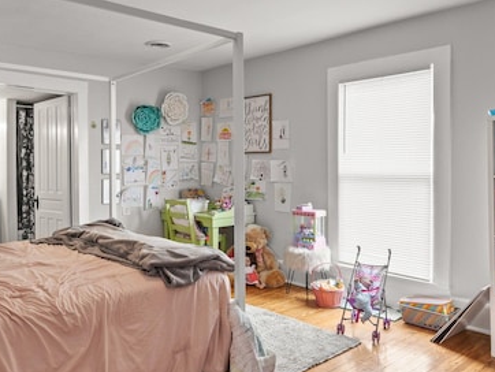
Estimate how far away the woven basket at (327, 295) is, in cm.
395.7
